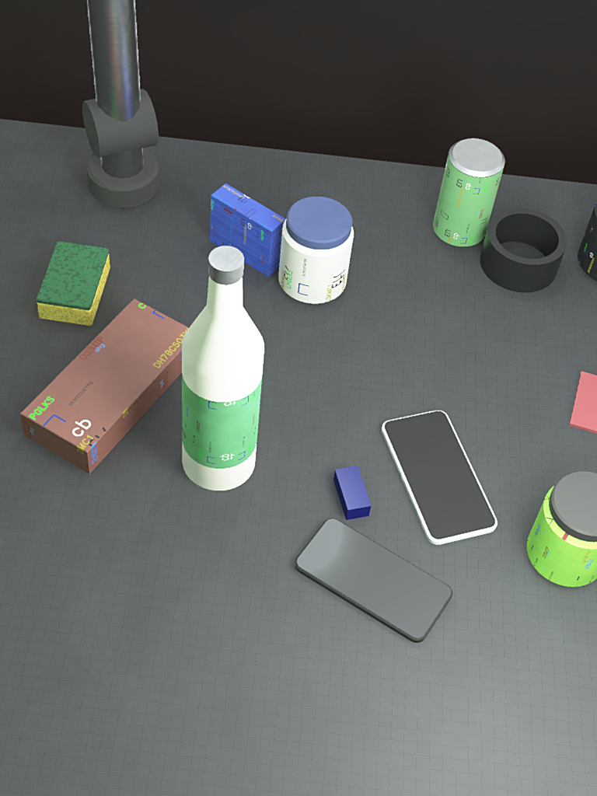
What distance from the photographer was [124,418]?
125.2 centimetres

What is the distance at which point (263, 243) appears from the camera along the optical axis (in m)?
1.393

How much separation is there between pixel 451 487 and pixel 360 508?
0.105 metres

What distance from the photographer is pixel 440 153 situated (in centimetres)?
183.5

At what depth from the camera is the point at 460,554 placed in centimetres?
121.5

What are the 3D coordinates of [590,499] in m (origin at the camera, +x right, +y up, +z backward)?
(0.277, -0.096, -1.148)

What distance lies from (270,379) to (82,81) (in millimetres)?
694

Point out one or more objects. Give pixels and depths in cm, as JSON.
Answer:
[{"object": "phone", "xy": [438, 477], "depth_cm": 126.1}]

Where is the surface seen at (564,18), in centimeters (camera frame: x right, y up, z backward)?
(36.0, 51.4, -163.4)

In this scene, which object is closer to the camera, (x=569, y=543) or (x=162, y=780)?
(x=162, y=780)

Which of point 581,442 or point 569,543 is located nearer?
point 569,543

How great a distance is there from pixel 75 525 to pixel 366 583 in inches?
11.62

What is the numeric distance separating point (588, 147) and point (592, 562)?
2.786 feet

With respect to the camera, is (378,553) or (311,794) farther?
(378,553)

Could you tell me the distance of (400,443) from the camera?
4.213ft

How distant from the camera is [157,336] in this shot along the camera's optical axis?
1308 mm

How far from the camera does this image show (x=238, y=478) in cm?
123.4

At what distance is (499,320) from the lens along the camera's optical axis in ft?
4.638
